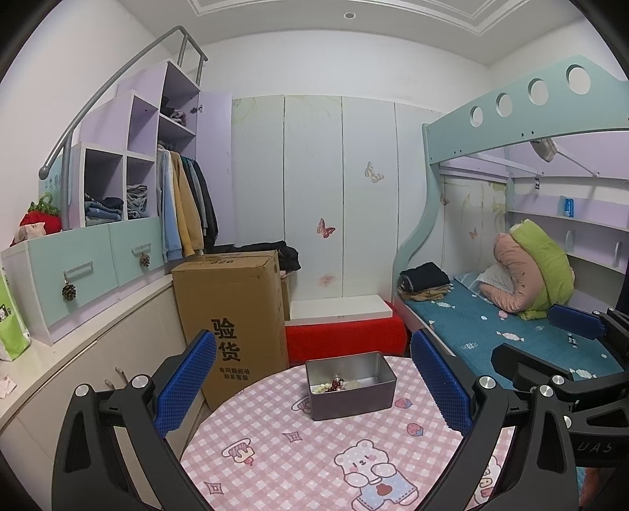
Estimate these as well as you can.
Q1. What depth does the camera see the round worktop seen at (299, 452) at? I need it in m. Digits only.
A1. 0.28

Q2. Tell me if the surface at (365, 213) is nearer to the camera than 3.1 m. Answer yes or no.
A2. yes

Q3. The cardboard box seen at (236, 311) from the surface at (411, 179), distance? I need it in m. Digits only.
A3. 1.45

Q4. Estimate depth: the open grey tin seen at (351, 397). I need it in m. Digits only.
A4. 0.34

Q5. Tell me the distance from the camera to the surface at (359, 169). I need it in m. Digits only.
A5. 1.58

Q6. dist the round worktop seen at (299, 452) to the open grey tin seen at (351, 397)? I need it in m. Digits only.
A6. 0.12

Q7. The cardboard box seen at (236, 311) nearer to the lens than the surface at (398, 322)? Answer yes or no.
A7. yes

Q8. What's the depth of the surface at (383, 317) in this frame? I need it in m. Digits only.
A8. 1.48

